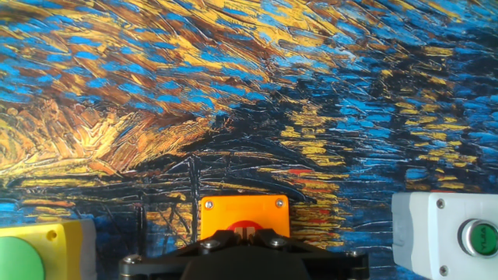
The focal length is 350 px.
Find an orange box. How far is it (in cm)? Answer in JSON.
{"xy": [261, 209], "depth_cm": 28.6}
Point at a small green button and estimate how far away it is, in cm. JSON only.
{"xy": [485, 233], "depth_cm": 27.1}
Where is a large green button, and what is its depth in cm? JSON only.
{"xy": [21, 264], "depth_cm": 25.0}
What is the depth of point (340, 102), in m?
0.370
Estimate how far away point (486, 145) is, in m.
0.368
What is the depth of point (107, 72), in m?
0.364
